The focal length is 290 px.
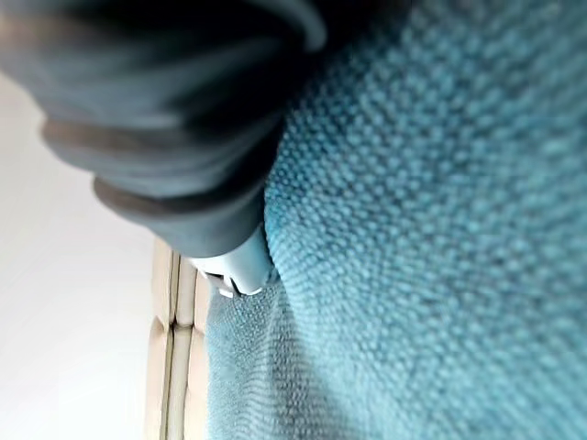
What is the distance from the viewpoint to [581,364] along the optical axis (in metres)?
0.058

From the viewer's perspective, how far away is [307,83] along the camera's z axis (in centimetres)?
7.8

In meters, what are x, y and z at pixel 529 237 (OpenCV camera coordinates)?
(0.053, 0.001, 0.061)

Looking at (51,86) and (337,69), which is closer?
(51,86)

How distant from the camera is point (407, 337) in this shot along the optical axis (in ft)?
0.254

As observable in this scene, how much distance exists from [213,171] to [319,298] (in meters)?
0.058

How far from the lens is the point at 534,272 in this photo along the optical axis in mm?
61

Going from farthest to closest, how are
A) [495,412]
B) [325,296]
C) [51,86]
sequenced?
[325,296], [495,412], [51,86]

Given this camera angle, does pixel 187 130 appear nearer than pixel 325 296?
Yes

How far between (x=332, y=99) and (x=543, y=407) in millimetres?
85

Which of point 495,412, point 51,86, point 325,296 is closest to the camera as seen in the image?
point 51,86

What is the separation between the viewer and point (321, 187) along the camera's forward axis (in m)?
0.084

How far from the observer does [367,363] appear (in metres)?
0.090

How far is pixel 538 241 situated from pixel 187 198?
0.258ft

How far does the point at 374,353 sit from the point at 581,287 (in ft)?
0.166

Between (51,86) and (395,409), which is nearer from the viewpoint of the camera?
(51,86)

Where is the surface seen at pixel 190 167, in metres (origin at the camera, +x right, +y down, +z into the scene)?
(-0.019, -0.014, 0.062)

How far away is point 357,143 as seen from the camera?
72 mm

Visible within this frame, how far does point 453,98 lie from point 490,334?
52 mm

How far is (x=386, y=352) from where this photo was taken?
8.4 centimetres

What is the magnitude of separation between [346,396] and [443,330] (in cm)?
4.6

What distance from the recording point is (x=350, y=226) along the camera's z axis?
81 mm

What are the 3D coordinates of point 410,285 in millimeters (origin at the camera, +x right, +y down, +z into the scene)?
(34, 13, 74)
